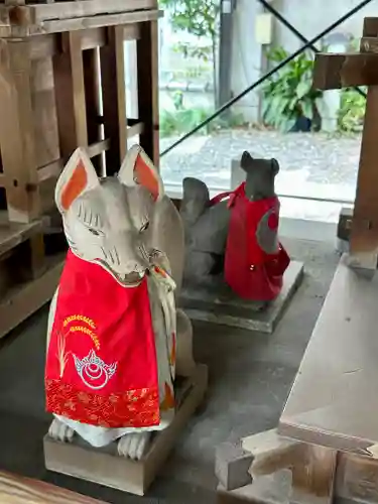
Taking depth into account, the red cloth around statue located at (102, 350) and the dark stone fox statue located at (218, 222) are 0.60 m apart.
The distance of point (3, 33) from the white fox statue located at (115, 308) is about 0.67 m.
The camera sees the dark stone fox statue located at (218, 222) at a depth of 2.05 m.
Between the white fox statue located at (115, 308) and point (3, 33), the one more in the foreground is the white fox statue located at (115, 308).
From where the picture was taken, the red cloth around statue located at (102, 350) is about 1.51 m away.
Of point (151, 414) and point (73, 18), the camera is farther from point (73, 18).
Point (255, 400) lies at roughly 1.78 m from the camera.
